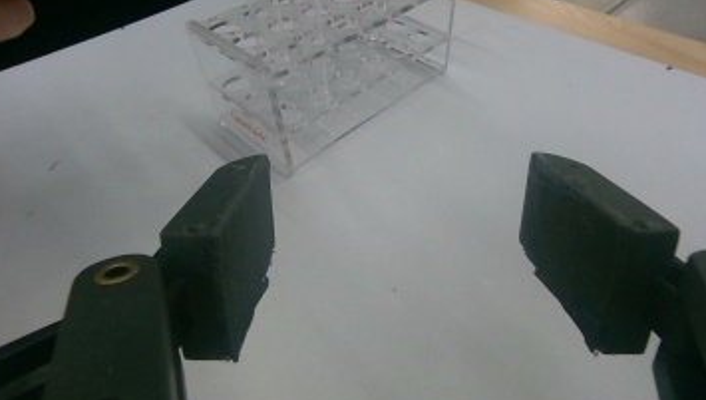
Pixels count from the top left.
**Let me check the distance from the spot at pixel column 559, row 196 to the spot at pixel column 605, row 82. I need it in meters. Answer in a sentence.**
In the real scene, the spot at pixel column 559, row 196 and the spot at pixel column 605, row 82 are separated by 0.278 m, point to point.

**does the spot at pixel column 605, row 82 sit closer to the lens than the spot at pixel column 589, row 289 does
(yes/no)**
No

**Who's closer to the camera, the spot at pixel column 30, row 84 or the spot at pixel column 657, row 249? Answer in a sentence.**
Out of the spot at pixel column 30, row 84 and the spot at pixel column 657, row 249, closest to the camera is the spot at pixel column 657, row 249.

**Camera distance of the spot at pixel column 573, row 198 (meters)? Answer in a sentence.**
The camera sees the spot at pixel column 573, row 198 at a depth of 0.082 m.

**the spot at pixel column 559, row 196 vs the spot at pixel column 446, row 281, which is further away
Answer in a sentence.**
Ranking the spot at pixel column 559, row 196 and the spot at pixel column 446, row 281 by depth, the farther comes out as the spot at pixel column 446, row 281.

